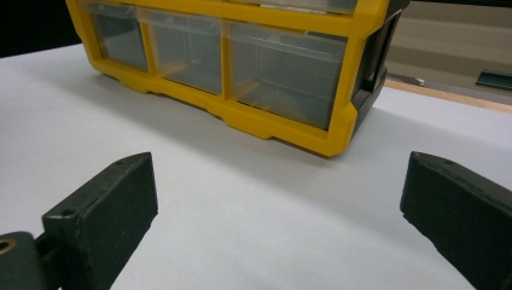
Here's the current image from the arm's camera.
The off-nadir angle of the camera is 55 deg.
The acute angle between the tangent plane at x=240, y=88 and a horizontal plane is 89 deg.
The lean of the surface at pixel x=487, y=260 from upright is 0 deg.
